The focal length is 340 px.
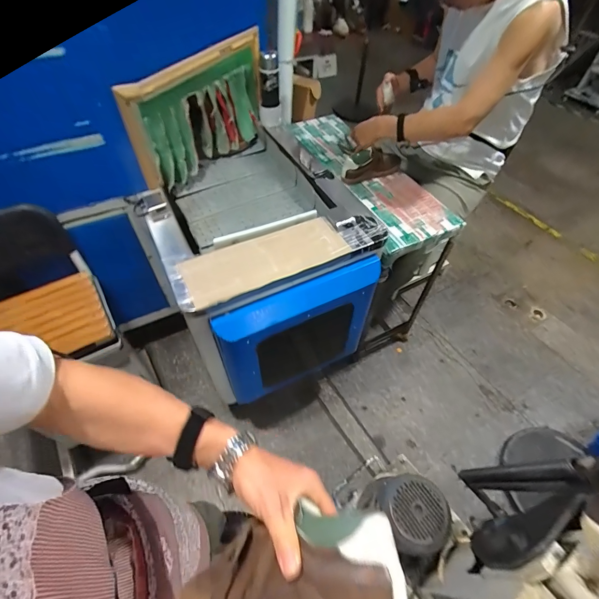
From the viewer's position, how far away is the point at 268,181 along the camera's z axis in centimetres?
108.6

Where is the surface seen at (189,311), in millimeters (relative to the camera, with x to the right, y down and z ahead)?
(-249, 27, 770)

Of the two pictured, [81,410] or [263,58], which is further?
[263,58]

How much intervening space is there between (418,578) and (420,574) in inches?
0.46

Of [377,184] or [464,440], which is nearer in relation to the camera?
[377,184]

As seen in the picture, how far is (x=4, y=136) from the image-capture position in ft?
2.484

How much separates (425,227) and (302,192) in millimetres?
397

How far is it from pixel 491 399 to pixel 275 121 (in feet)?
4.532

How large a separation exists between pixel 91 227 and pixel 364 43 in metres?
1.948

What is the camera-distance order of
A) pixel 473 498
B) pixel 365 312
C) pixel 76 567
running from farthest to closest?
pixel 473 498
pixel 365 312
pixel 76 567

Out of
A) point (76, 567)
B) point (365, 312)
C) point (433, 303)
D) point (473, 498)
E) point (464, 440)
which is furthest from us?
point (433, 303)

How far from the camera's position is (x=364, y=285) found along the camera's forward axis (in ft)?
3.048

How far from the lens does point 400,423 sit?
4.439ft

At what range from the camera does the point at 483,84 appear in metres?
0.880

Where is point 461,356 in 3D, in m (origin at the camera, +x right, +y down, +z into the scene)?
(0.723, 0.256, 1.527)

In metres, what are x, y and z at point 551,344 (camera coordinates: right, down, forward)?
(1.144, 0.203, 1.548)

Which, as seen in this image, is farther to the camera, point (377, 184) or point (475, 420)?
point (475, 420)

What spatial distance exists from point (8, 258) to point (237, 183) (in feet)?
2.186

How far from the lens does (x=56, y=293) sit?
935mm

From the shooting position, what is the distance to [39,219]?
0.896 meters

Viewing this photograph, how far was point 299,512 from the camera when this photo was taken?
1.108ft

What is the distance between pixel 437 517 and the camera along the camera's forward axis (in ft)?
2.575

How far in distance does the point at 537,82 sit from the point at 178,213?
1.116 m
